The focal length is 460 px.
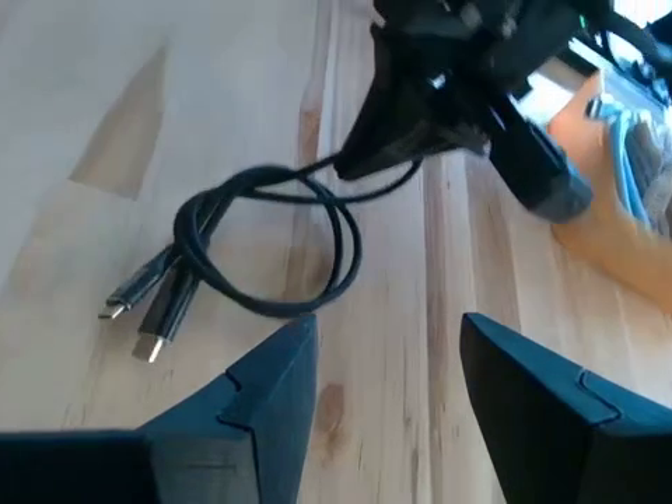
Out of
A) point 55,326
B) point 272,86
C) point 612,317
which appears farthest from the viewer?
point 612,317

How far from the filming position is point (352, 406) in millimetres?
244

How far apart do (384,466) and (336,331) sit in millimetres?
76

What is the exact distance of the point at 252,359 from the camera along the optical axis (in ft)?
0.264

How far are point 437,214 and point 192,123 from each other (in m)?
0.178

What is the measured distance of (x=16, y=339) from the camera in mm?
186

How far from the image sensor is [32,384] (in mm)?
183

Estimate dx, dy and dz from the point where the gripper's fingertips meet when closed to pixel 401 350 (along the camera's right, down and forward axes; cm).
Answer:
(2.5, 4.1, 16.4)

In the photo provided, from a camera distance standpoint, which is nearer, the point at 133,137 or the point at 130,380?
the point at 130,380

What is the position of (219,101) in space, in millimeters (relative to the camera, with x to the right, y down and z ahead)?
(-71, -92, 279)

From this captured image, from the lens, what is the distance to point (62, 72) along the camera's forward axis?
0.782 feet

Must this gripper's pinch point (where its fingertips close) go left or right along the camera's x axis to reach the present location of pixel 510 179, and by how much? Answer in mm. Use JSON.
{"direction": "right", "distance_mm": 55}

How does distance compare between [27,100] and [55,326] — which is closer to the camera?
[55,326]

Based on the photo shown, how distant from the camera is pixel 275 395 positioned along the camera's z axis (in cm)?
6.8

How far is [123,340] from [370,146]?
6.10 inches

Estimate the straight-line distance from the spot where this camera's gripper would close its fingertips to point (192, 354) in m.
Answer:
0.138

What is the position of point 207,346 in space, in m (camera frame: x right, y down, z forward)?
(-0.062, 0.046, 0.221)

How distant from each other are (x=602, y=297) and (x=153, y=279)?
0.373 metres

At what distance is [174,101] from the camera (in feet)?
0.865

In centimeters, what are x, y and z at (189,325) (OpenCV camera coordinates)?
(-7.0, 3.5, 22.1)

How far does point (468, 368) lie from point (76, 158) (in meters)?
0.213

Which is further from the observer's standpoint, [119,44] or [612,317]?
[612,317]

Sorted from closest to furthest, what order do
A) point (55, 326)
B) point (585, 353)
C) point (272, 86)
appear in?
point (55, 326) → point (272, 86) → point (585, 353)

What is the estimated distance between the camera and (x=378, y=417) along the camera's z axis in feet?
0.815

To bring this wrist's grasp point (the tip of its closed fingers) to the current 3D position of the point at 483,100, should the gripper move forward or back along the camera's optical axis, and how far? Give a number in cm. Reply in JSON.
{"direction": "forward", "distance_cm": 10.1}

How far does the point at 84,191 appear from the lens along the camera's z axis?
0.726 ft

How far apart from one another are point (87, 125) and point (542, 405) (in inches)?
9.66
